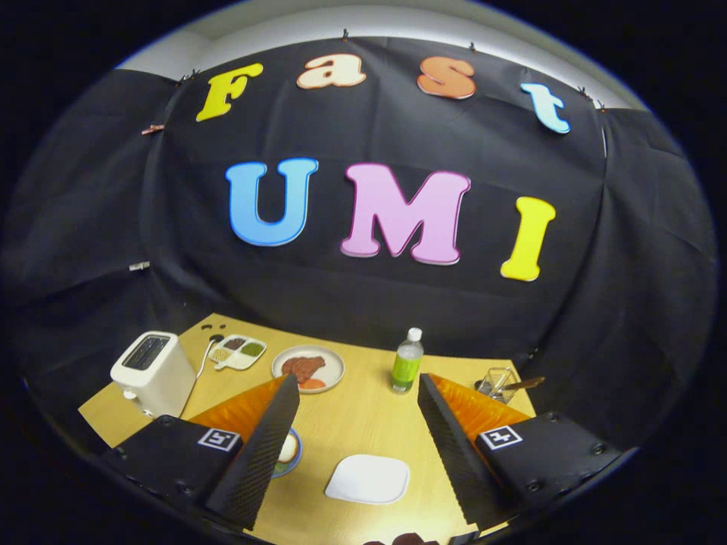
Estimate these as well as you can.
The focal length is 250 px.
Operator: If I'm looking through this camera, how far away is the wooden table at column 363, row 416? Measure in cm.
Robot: 46.8 cm
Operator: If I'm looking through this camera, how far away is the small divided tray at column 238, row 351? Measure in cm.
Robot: 64.3 cm
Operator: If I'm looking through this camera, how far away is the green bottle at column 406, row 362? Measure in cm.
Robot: 50.0 cm
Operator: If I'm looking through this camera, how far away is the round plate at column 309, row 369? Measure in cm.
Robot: 59.9 cm
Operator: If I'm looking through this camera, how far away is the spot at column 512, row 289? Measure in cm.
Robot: 69.5 cm
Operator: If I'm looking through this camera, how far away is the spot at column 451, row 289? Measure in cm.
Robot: 71.9 cm
